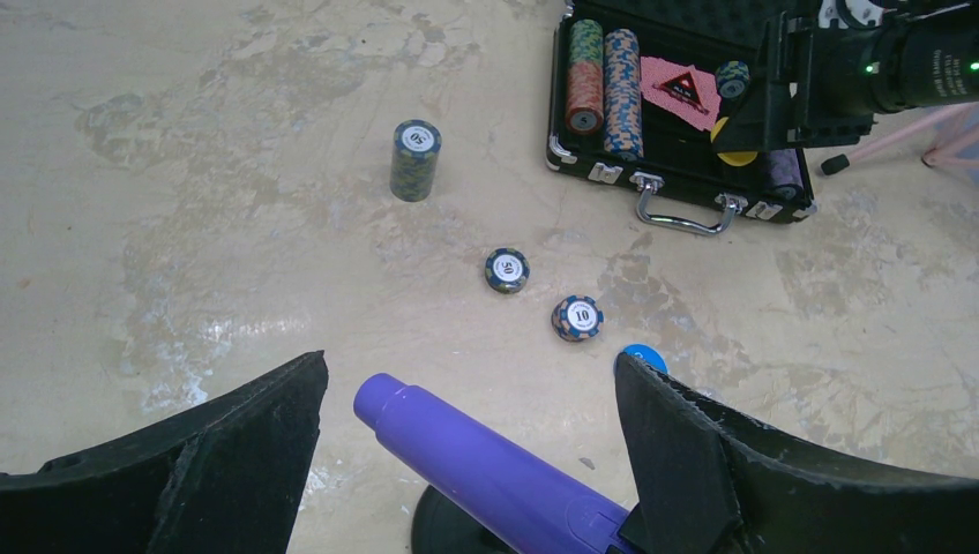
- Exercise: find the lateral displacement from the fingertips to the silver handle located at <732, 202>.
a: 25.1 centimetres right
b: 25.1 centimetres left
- a
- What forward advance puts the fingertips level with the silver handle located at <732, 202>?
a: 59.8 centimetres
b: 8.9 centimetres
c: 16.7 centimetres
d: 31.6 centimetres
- d
